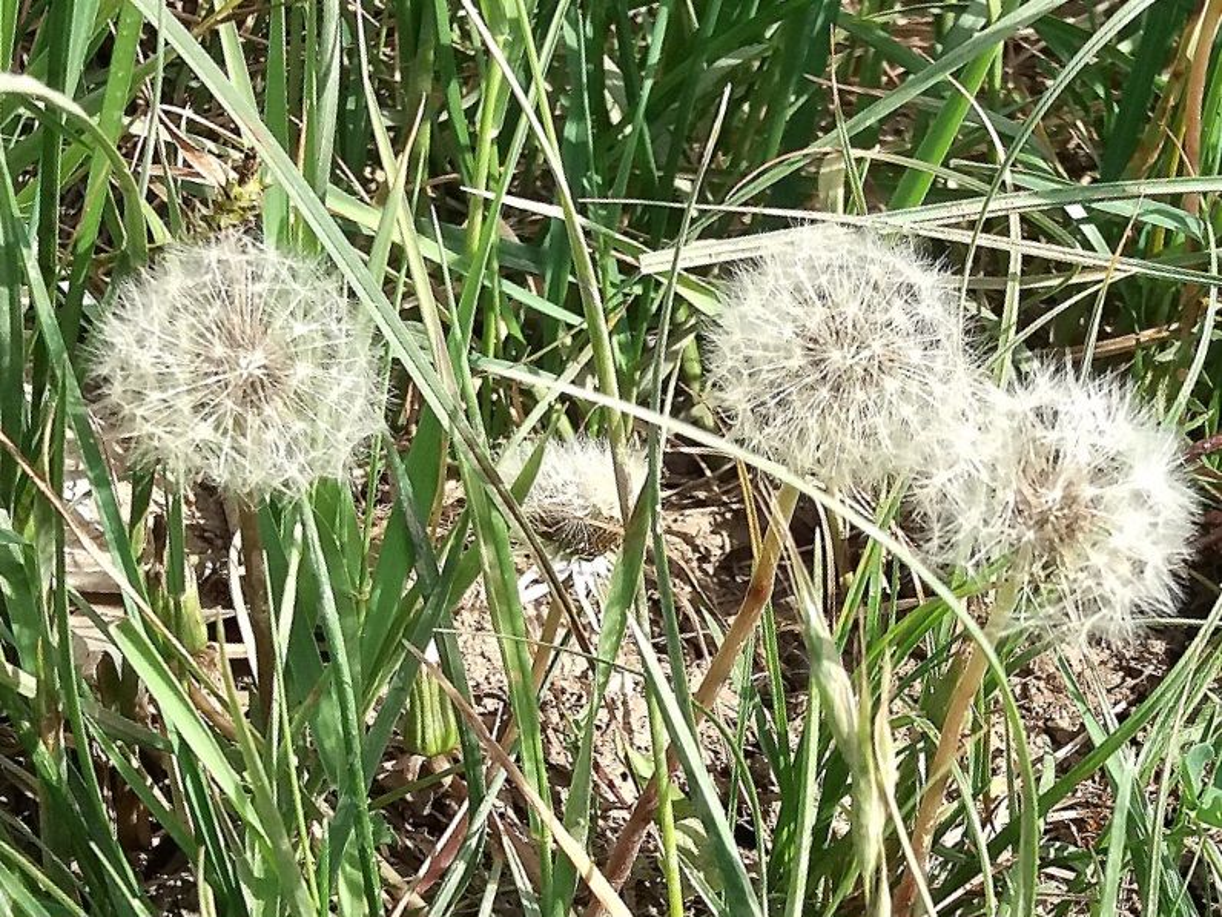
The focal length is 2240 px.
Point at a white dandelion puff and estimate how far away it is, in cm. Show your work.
Pixel: (237, 369)
Edge pixels: (95, 326), (381, 412)
Size in the image = sqrt((381 - 95)^2 + (412 - 326)^2) = 299 px
True size ≈ 4.3 cm
Depth = focal length * true size / size in the image = 2240 * 4.3 / 299 = 32.2 cm
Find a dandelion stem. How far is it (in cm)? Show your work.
Pixel: (708, 681)
Edge pixels: (594, 914), (797, 490)
Size in the image = sqrt((797 - 594)^2 + (914 - 490)^2) = 470 px
True size ≈ 7.2 cm
Depth = focal length * true size / size in the image = 2240 * 7.2 / 470 = 34.3 cm
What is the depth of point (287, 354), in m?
0.325
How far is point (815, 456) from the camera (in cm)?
32.5
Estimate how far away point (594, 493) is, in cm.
38.7
